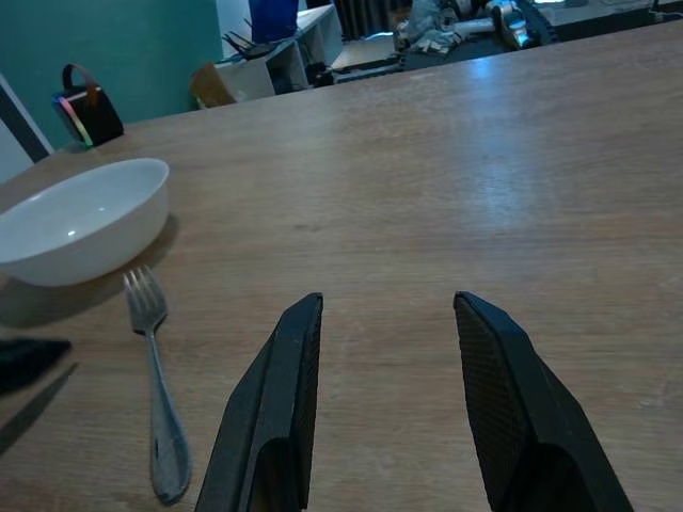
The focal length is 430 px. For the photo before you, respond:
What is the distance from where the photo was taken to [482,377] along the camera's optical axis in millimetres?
86

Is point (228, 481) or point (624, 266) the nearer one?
point (228, 481)

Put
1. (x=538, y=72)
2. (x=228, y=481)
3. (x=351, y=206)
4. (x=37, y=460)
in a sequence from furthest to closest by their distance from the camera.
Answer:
(x=538, y=72), (x=351, y=206), (x=37, y=460), (x=228, y=481)

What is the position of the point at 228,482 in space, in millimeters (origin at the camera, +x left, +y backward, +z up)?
(16, -63, -34)

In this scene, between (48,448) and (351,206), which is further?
(351,206)

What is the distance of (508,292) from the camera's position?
0.711 ft

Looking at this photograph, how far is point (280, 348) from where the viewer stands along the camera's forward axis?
0.270 feet

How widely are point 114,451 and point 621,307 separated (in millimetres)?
241

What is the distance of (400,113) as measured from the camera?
461 millimetres

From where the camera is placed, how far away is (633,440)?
149mm

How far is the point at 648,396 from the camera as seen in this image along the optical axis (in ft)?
0.523

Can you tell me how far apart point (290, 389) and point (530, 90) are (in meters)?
0.448

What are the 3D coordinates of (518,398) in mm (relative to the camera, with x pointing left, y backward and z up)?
(-29, -71, -24)

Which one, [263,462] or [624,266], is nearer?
[263,462]

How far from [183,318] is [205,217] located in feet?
0.414

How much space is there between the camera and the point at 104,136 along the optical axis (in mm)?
657

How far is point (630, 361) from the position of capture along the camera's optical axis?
17.2 cm

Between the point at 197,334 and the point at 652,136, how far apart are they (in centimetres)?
33.3

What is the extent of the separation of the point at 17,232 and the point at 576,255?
0.392 m

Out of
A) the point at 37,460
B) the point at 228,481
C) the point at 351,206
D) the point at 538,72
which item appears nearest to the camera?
the point at 228,481

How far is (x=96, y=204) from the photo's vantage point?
1.212ft

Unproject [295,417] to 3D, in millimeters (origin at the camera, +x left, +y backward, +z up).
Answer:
(7, -69, -27)

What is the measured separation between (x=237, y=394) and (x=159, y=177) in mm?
321
